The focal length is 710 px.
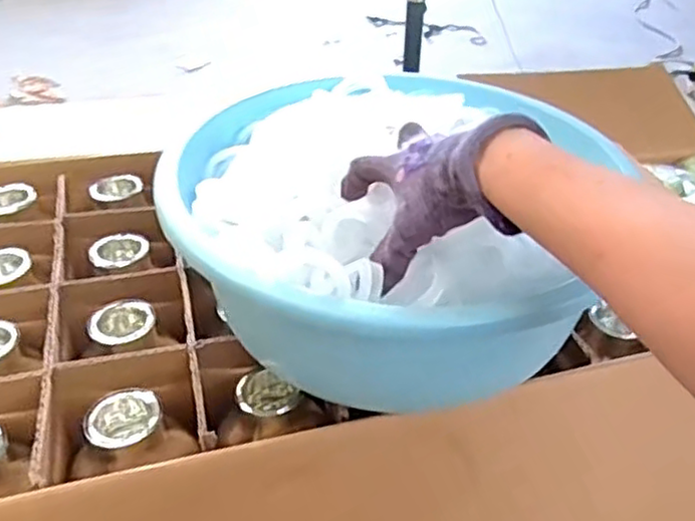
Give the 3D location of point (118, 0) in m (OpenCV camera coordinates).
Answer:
(-0.832, -0.951, 2.613)

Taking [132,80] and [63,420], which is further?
[132,80]

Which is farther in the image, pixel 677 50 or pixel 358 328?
pixel 677 50

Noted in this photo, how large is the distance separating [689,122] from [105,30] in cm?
193.4

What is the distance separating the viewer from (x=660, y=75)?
118.6cm

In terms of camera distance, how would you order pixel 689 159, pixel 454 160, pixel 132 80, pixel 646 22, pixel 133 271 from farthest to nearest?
1. pixel 646 22
2. pixel 132 80
3. pixel 689 159
4. pixel 133 271
5. pixel 454 160

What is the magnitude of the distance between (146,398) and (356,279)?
0.201 meters

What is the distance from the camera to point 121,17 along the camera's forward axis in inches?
98.32

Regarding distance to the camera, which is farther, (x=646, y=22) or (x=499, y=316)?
(x=646, y=22)

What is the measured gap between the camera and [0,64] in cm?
223.4

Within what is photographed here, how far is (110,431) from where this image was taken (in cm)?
52.2

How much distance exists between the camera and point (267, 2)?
2413 mm

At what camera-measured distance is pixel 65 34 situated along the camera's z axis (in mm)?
2395

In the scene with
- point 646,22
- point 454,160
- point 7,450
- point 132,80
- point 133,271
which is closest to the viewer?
point 454,160

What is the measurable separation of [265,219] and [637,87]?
90.8 centimetres

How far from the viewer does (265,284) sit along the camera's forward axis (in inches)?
16.67

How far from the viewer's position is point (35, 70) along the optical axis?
86.80 inches

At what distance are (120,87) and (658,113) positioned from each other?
147.9 cm

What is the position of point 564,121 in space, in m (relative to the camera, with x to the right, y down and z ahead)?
(0.188, -0.120, 0.591)

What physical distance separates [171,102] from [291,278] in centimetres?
64.8

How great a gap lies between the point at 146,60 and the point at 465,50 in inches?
39.79

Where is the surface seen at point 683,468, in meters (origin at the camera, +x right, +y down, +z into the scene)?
(0.278, 0.172, 0.573)

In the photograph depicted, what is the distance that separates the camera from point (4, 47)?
2.335m
